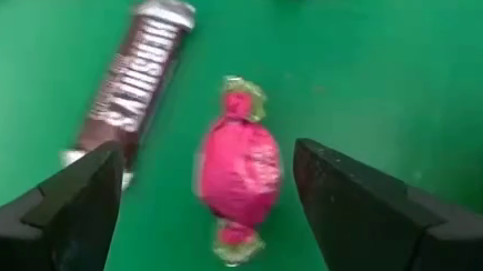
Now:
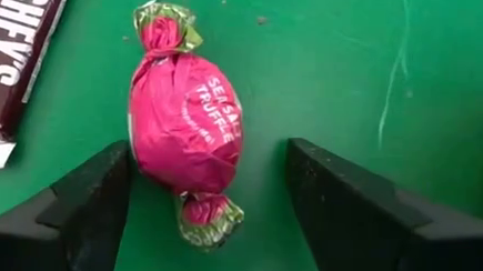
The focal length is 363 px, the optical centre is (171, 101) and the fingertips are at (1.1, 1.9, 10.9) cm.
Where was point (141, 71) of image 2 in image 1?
[218, 126]
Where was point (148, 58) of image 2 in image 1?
[225, 118]
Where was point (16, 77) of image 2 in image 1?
[135, 126]
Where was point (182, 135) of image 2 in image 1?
[234, 179]
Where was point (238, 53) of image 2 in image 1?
[297, 114]
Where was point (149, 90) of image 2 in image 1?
[220, 141]
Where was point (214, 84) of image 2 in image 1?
[267, 149]
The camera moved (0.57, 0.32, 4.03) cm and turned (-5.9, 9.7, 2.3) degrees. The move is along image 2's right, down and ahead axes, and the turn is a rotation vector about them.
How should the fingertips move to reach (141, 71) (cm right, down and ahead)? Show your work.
Same point in image 1: (218, 126)
Lens distortion: small
With the camera's turn undone = (218, 126) rotated by (5.9, -9.7, -2.3) degrees = (156, 88)
Parallax in y = 88 - 71 = 17 px
Pixels from centre = 88 - 101 = -13 px
Depth = (focal length * move down - pixels from centre * move ahead) / parallax = (363 * 0.32 - (-13) * 4.03) / 17 = (116.16 - (-52.39)) / 17 = 168.55 / 17 = 9.9 cm
Right of the camera = (x - centre x) * depth / focal length = (141 - 171) * 9.9 / 363 = -0.8 cm
Down from the camera = (y - centre y) * depth / focal length = (71 - 101) * 9.9 / 363 = -0.8 cm
Offset = (right, down, depth) - fingertips = (-0.8, -0.8, 9.9) - (1.1, 1.9, 10.9) = (-1.9, -2.7, -1.0) cm
Is that point where the fingertips would close? no
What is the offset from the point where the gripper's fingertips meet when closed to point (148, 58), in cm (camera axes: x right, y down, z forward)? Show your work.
Same point in image 1: (225, 118)
Lens distortion: small
With the camera's turn undone = (225, 118) rotated by (5.9, -9.7, -2.3) degrees = (163, 80)
Parallax in y = 80 - 58 = 22 px
Pixels from centre = 80 - 101 = -21 px
Depth = (focal length * move down - pixels from centre * move ahead) / parallax = (363 * 0.32 - (-21) * 4.03) / 22 = (116.16 - (-84.63)) / 22 = 200.79 / 22 = 9.1 cm
Right of the camera = (x - centre x) * depth / focal length = (148 - 171) * 9.1 / 363 = -0.6 cm
Down from the camera = (y - centre y) * depth / focal length = (58 - 101) * 9.1 / 363 = -1.1 cm
Offset = (right, down, depth) - fingertips = (-0.6, -1.1, 9.1) - (1.1, 1.9, 10.9) = (-1.7, -3.0, -1.8) cm
Is that point where the fingertips would close? no
